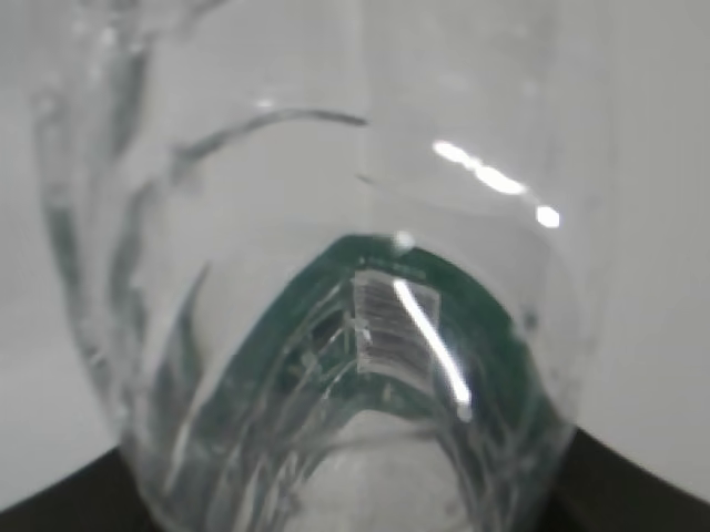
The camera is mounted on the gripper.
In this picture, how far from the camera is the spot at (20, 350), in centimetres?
Looks like 27.7cm.
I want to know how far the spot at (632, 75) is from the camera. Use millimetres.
It's 350mm away.
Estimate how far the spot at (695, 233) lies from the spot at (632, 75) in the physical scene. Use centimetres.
approx 10.6cm
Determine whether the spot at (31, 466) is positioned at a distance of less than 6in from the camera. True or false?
False
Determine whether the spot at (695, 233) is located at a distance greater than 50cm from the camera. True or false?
False
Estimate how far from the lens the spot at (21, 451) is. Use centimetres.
The depth is 28.2cm.
